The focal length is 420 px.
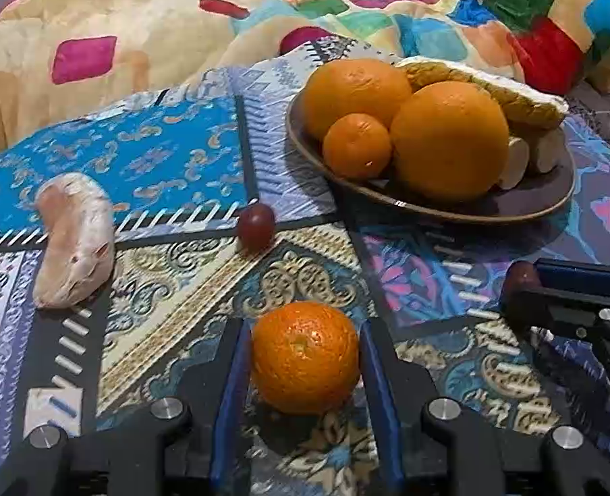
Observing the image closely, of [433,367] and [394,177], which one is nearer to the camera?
[433,367]

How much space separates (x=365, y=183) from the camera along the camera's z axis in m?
0.203

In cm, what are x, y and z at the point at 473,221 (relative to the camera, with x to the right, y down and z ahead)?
(7.9, -1.2, 18.4)

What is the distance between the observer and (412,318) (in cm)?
17.3

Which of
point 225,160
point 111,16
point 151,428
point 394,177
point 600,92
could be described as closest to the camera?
point 151,428

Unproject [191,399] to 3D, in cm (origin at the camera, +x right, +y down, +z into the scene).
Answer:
(-2.5, 3.3, 8.4)

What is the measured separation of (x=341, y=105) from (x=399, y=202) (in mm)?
62

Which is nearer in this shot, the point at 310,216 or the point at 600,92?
the point at 310,216

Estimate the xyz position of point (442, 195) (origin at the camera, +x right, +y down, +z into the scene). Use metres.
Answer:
(0.069, -0.026, 0.199)

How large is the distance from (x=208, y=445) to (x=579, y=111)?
80.4 centimetres

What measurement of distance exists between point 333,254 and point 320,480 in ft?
0.350

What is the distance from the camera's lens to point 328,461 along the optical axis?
128 mm

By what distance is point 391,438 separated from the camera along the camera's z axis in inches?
2.95

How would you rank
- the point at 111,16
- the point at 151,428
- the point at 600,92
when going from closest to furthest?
the point at 151,428, the point at 111,16, the point at 600,92

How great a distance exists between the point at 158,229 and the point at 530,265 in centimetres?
18.5

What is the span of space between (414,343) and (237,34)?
1.637 ft

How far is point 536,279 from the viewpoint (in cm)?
16.7

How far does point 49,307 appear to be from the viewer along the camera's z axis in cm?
16.2

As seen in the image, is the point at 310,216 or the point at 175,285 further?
the point at 310,216

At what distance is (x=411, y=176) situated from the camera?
19.9 cm

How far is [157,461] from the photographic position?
64mm

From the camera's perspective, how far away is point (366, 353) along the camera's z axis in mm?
108

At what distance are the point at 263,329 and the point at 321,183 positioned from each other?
129mm
